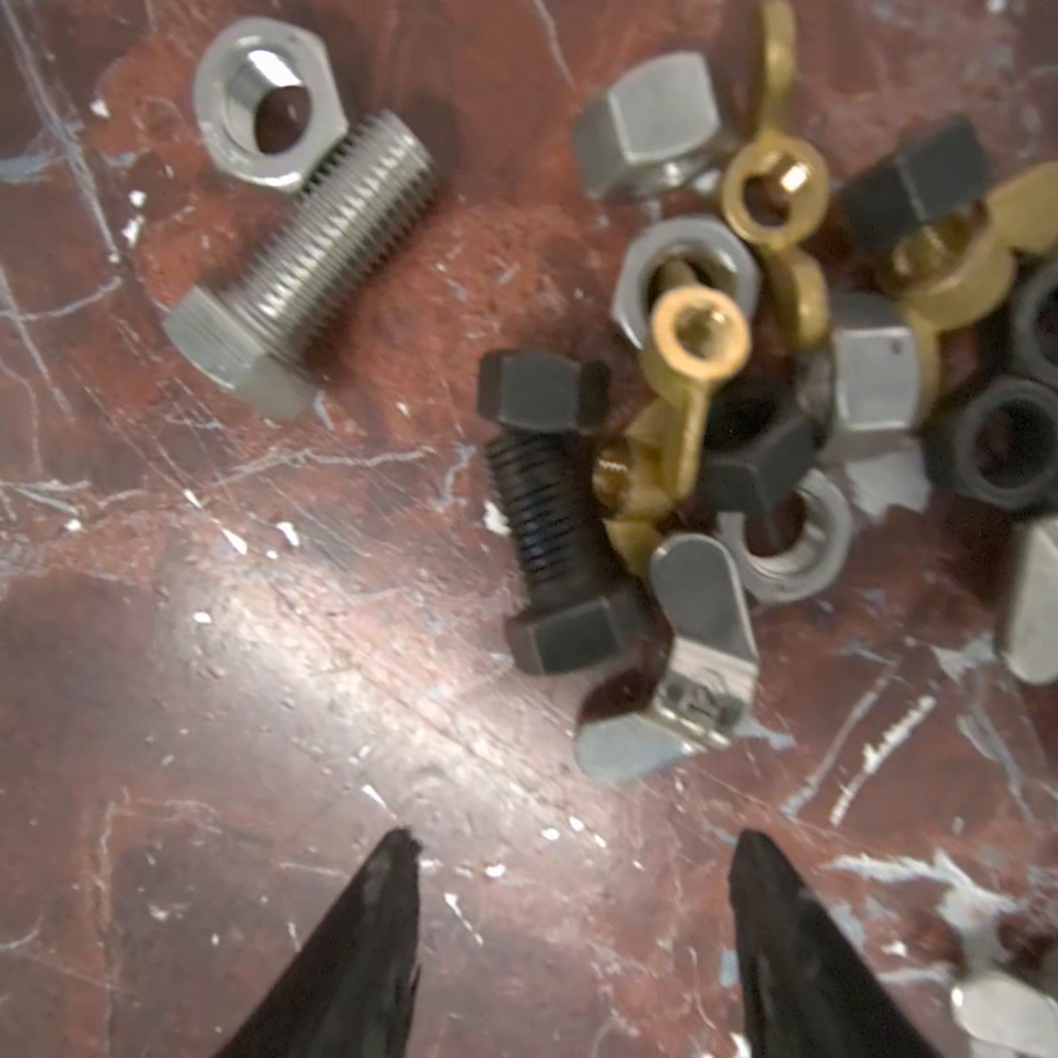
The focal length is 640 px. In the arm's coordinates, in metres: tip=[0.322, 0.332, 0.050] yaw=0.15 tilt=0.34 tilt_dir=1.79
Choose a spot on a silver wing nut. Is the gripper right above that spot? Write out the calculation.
Silver wing nut: pixel (696, 651)
Where the gripper would land: (582, 739)
Gap right in the picture ~ 0.020 m
Gap up in the picture ~ 0.021 m
Picture right, in the arm's axes = (cos(yaw), sin(yaw)) = (cos(0.15), sin(0.15)) = (0.989, 0.149)
Picture up, in the arm's axes = (-sin(yaw), cos(yaw)) = (-0.149, 0.989)
Move = gap right * picture right + gap up * picture up = 0.020 * (0.989, 0.149) + 0.021 * (-0.149, 0.989) = (0.017, 0.024) m
Target = tip + move = (0.322, 0.332) + (0.017, 0.024) = (0.339, 0.356) m
Distance to move = sqrt(0.017**2 + 0.024**2) = 0.029 m
Lined up (within 0.02 m)? 0.029 >= 0.02, so no
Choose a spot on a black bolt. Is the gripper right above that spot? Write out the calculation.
Black bolt: pixel (558, 534)
Where the gripper would land: (582, 739)
Gap right in the picture ~ -0.005 m
Gap up in the picture ~ 0.041 m
Picture right, in the arm's axes = (cos(yaw), sin(yaw)) = (cos(0.15), sin(0.15)) = (0.989, 0.149)
Picture up, in the arm's axes = (-sin(yaw), cos(yaw)) = (-0.149, 0.989)
Move = gap right * picture right + gap up * picture up = -0.005 * (0.989, 0.149) + 0.041 * (-0.149, 0.989) = (-0.011, 0.040) m
Target = tip + move = (0.322, 0.332) + (-0.011, 0.040) = (0.311, 0.372) m
Distance to move = sqrt((-0.011)**2 + 0.040**2) = 0.041 m
Lined up (within 0.02 m)? 0.041 >= 0.02, so no
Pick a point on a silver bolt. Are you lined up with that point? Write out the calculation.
Silver bolt: pixel (311, 259)
Where the gripper would land: (582, 739)
Gap right in the picture ~ -0.045 m
Gap up in the picture ~ 0.085 m
Picture right, in the arm's axes = (cos(yaw), sin(yaw)) = (cos(0.15), sin(0.15)) = (0.989, 0.149)
Picture up, in the arm's axes = (-sin(yaw), cos(yaw)) = (-0.149, 0.989)
Move = gap right * picture right + gap up * picture up = -0.045 * (0.989, 0.149) + 0.085 * (-0.149, 0.989) = (-0.057, 0.077) m
Target = tip + move = (0.322, 0.332) + (-0.057, 0.077) = (0.265, 0.409) m
Distance to move = sqrt((-0.057)**2 + 0.077**2) = 0.096 m
Lined up (within 0.02 m)? 0.096 >= 0.02, so no
